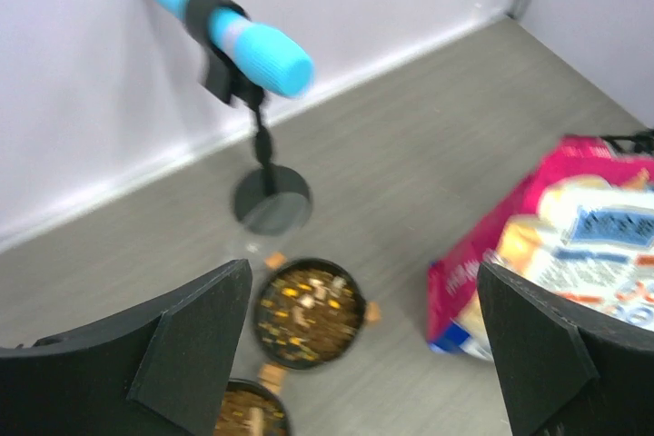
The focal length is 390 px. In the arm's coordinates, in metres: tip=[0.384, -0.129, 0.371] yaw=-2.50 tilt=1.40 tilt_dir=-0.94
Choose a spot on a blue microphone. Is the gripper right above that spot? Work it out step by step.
Blue microphone: at (266, 54)
Spot straight below the gripper: (336, 388)
Offset right in the picture ≈ -0.068 m
Offset up in the picture ≈ 0.193 m
Picture right, in the arm's axes = (cos(yaw), sin(yaw)) = (cos(-2.50), sin(-2.50)) = (-0.801, -0.598)
Picture up, in the arm's axes = (-sin(yaw), cos(yaw)) = (0.598, -0.801)
Move = offset right · picture right + offset up · picture up = -0.068 · (-0.801, -0.598) + 0.193 · (0.598, -0.801) = (0.170, -0.114) m
Target = tip + move = (0.384, -0.129) + (0.170, -0.114) = (0.554, -0.243) m
Length of the move = √(0.170² + (-0.114)²) = 0.205 m
Lined up (within 0.02 m)? 0.205 ≥ 0.02, so no
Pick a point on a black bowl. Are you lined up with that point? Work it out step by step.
Black bowl: at (309, 262)
Spot straight below the gripper: (336, 388)
Offset right in the picture ≈ -0.039 m
Offset up in the picture ≈ 0.134 m
Picture right, in the arm's axes = (cos(yaw), sin(yaw)) = (cos(-2.50), sin(-2.50)) = (-0.801, -0.598)
Picture up, in the arm's axes = (-sin(yaw), cos(yaw)) = (0.598, -0.801)
Move = offset right · picture right + offset up · picture up = -0.039 · (-0.801, -0.598) + 0.134 · (0.598, -0.801) = (0.111, -0.084) m
Target = tip + move = (0.384, -0.129) + (0.111, -0.084) = (0.495, -0.213) m
Length of the move = √(0.111² + (-0.084)²) = 0.139 m
Lined up (within 0.02 m)? 0.139 ≥ 0.02, so no
